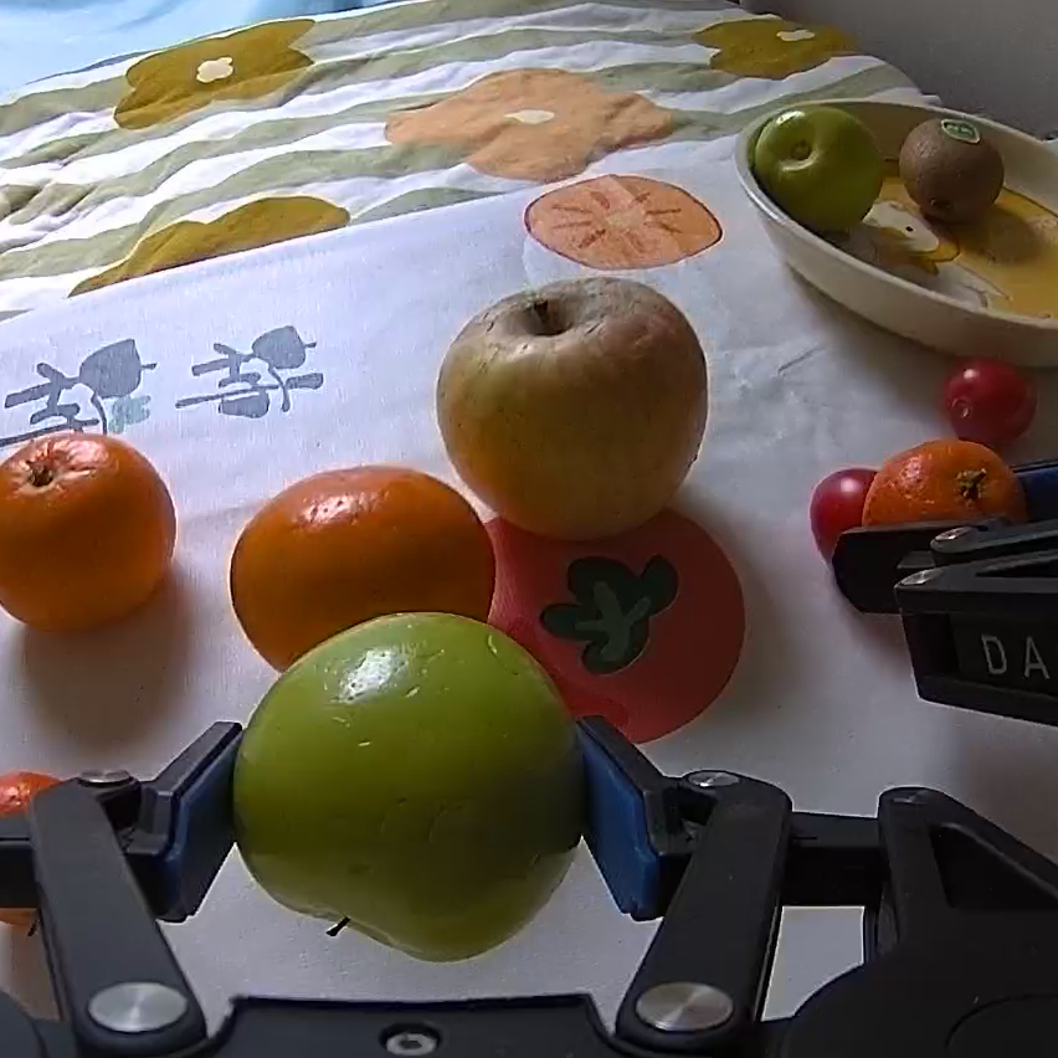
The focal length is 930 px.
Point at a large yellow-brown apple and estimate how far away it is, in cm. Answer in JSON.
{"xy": [575, 390], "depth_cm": 21.9}
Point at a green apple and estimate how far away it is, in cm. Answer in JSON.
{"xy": [410, 799], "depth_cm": 11.3}
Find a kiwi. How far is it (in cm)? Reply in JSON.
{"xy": [948, 165], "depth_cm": 32.4}
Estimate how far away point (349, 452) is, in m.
0.292
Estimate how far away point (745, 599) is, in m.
0.235
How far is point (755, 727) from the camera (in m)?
0.209
